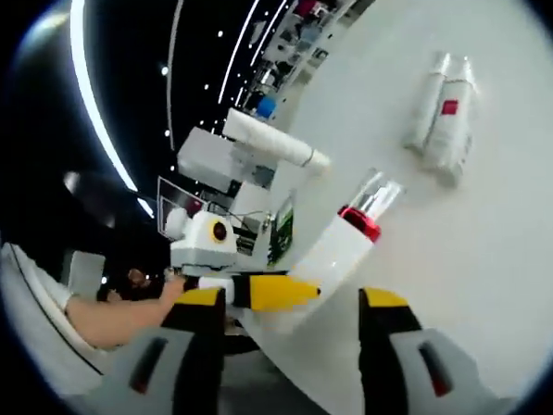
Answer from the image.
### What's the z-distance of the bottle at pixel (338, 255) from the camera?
I'd say 0.13 m.

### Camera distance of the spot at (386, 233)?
Close to 0.15 m.

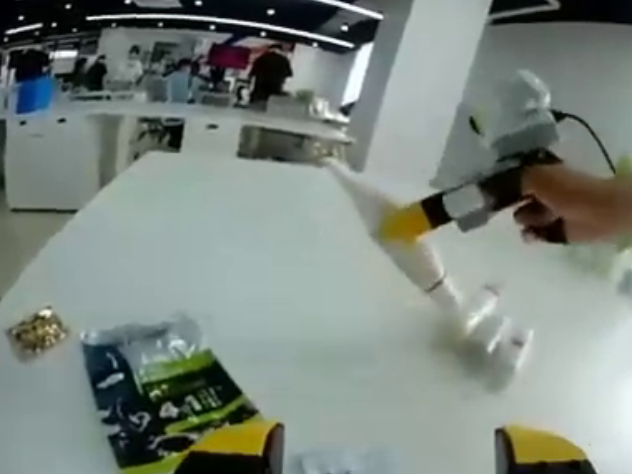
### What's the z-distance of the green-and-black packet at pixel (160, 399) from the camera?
I'd say 0.23 m.

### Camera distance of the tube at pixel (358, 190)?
Close to 0.32 m.

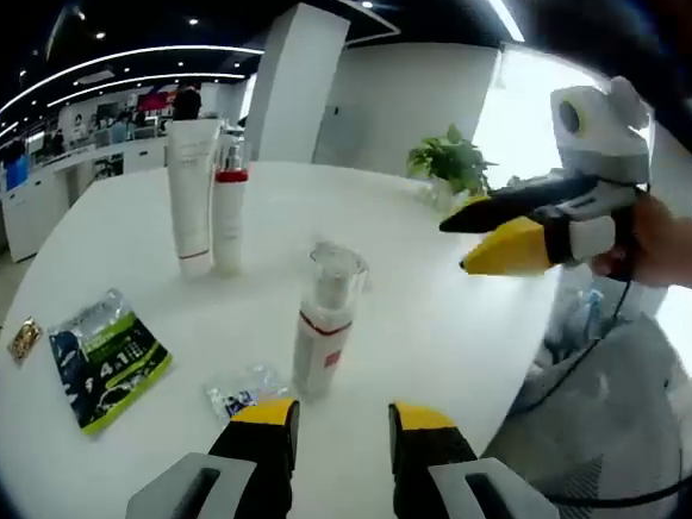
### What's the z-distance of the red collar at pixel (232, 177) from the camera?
I'd say 0.24 m.

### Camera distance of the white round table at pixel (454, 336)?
Close to 0.29 m.

